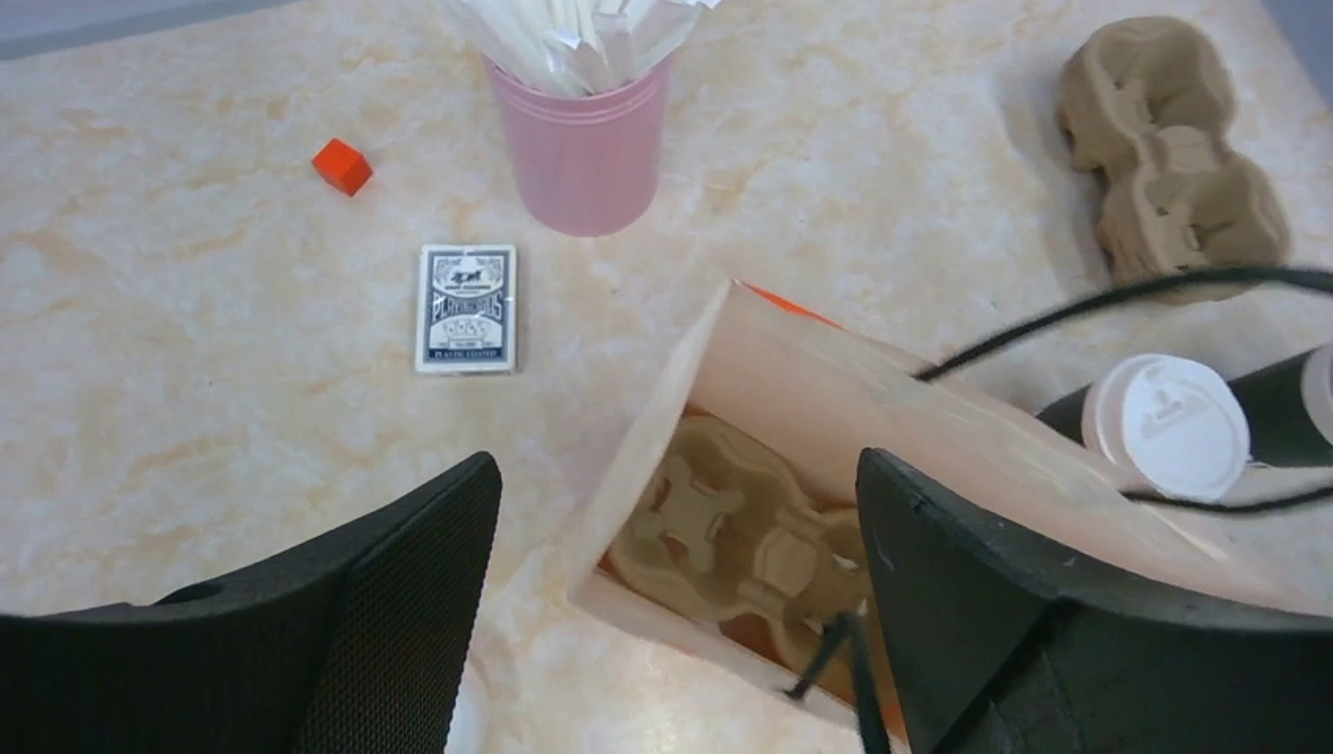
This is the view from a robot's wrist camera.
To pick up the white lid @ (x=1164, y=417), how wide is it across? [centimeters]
8.7 centimeters.
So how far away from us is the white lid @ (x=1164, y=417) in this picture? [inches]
14.8 inches.
